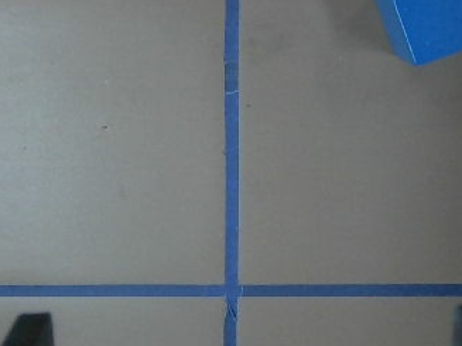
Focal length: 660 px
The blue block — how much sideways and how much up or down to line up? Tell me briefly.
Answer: Jog 12.7 cm to the right and 8.1 cm up.
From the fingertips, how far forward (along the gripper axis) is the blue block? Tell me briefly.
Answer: 25.6 cm along the approach axis.
